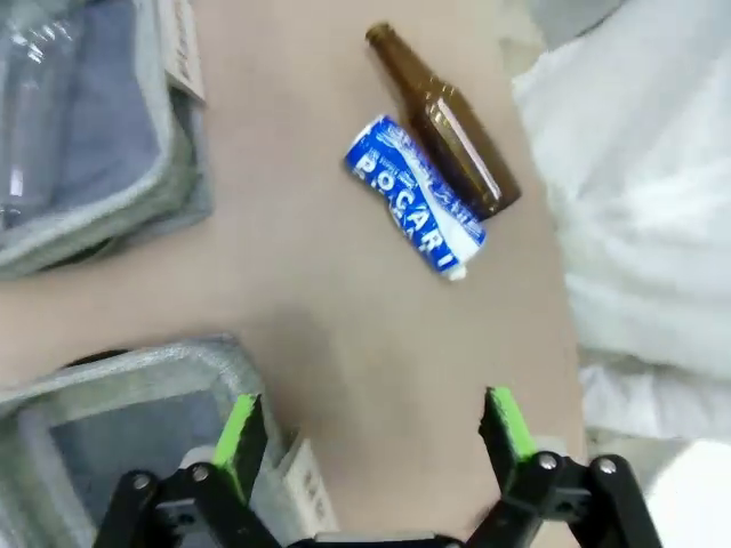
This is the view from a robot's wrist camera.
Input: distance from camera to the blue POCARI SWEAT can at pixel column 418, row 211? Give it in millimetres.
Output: 308 millimetres.
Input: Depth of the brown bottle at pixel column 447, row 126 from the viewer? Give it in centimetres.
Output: About 31.3 centimetres.
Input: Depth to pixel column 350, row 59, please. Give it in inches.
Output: The camera is 13.4 inches from pixel column 350, row 59.
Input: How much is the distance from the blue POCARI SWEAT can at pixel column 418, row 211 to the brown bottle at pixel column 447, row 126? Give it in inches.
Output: Close to 3.1 inches.
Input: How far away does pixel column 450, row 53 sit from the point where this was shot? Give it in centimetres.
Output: It's about 36.5 centimetres away.
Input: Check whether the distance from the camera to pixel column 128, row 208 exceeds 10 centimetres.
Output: yep
